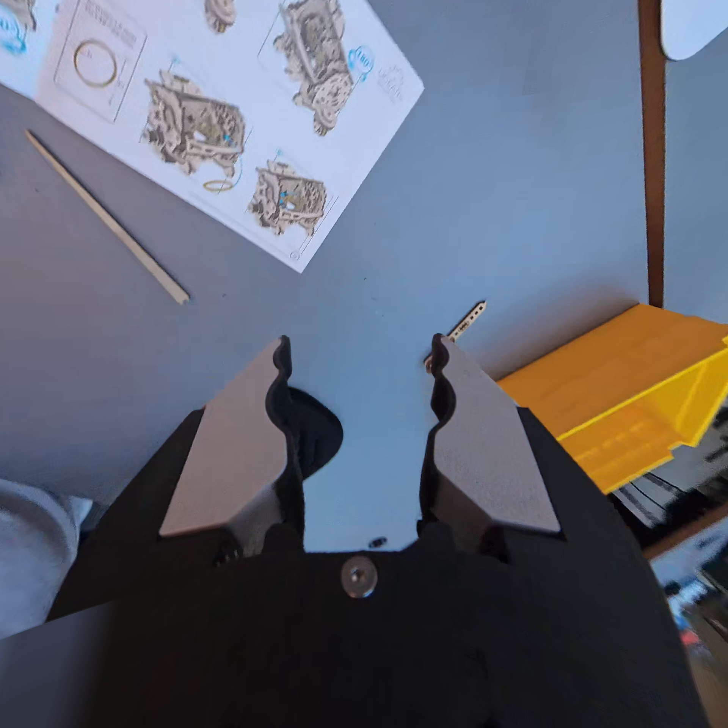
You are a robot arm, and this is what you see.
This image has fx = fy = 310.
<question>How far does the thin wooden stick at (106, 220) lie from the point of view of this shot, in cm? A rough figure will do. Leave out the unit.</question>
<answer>18</answer>
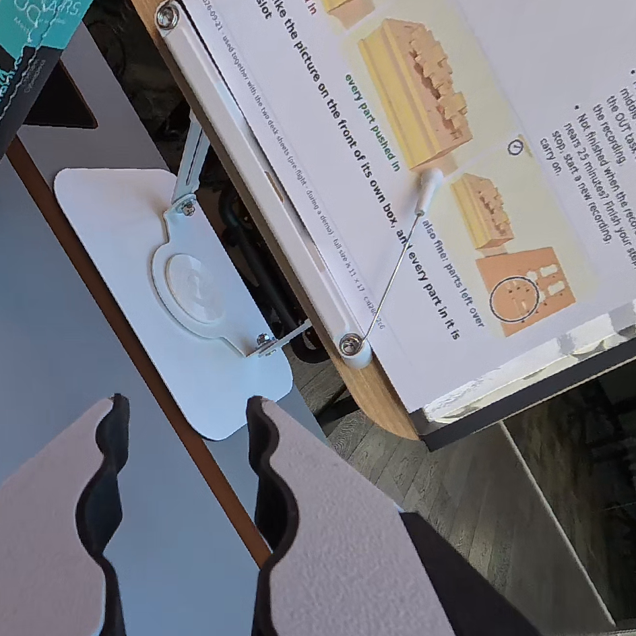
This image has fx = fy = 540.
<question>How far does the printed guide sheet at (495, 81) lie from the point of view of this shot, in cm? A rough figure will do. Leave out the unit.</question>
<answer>32</answer>
